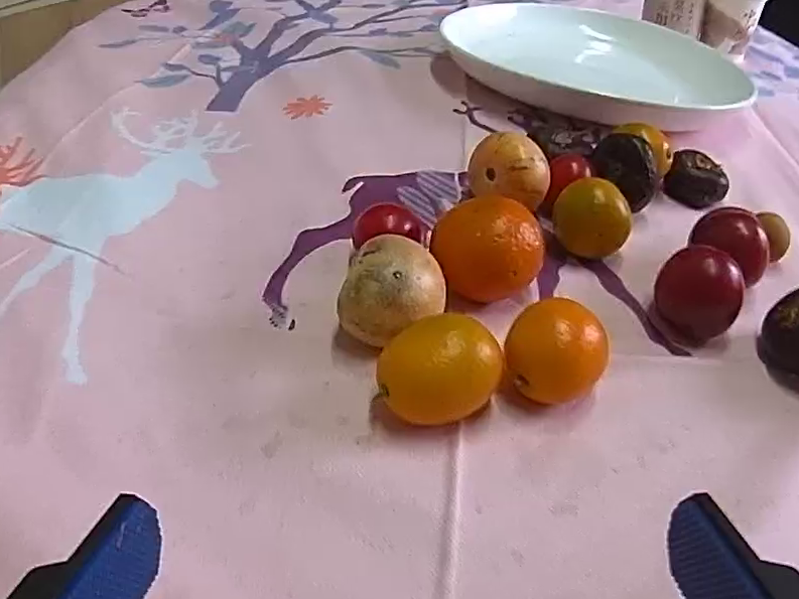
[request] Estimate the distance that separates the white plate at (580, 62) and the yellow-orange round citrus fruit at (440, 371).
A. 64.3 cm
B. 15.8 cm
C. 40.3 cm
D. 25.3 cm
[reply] C.
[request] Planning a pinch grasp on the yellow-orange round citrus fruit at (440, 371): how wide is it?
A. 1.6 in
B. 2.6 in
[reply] A.
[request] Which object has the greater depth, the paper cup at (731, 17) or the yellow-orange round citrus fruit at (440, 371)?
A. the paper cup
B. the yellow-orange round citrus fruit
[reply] A.
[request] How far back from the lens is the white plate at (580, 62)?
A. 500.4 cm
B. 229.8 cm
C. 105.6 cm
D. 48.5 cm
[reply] D.
